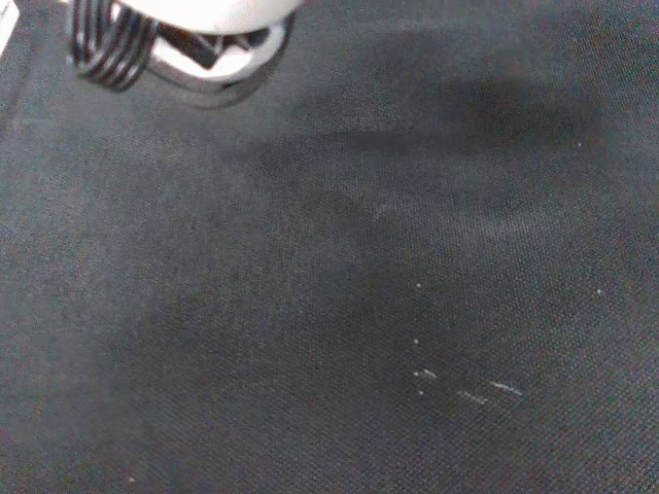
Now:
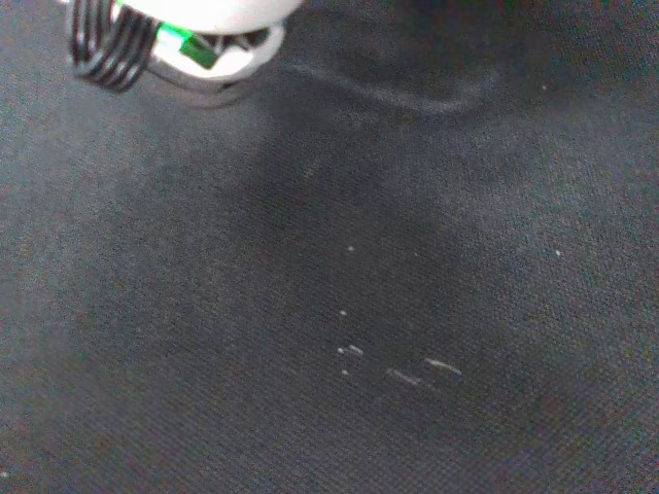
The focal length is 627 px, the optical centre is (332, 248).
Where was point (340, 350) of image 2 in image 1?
[415, 374]
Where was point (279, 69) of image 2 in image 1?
[342, 123]
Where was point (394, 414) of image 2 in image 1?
[467, 429]
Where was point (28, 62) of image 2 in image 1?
[111, 111]
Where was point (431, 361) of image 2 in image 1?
[496, 384]
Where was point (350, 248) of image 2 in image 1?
[418, 285]
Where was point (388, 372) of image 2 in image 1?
[459, 393]
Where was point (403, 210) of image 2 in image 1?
[461, 252]
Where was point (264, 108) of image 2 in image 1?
[331, 159]
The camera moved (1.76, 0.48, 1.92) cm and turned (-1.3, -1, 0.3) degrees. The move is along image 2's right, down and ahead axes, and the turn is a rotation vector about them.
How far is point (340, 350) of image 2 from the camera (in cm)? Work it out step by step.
Same point in image 1: (415, 374)
Lens distortion: small
With the camera's turn undone = (415, 374) rotated by (1.3, 1, -0.3) degrees = (426, 359)
Parallax in x = 426 - 340 = 86 px
Pixels from centre = 426 - 332 = 94 px
Depth = (focal length * move right - pixels from centre * move ahead) / parallax = (627 * 1.76 - 94 * 1.92) / 86 = (1103.52 - 180.48) / 86 = 923.04 / 86 = 10.7 cm
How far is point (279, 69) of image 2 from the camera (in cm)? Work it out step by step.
Same point in image 1: (342, 123)
Lens distortion: small
With the camera's turn undone = (342, 123) rotated by (1.3, 1, -0.3) degrees = (352, 108)
Parallax in x = 352 - 279 = 73 px
Pixels from centre = 352 - 332 = 20 px
Depth = (focal length * move right - pixels from centre * move ahead) / parallax = (627 * 1.76 - 20 * 1.92) / 73 = (1103.52 - 38.4) / 73 = 1065.12 / 73 = 14.6 cm
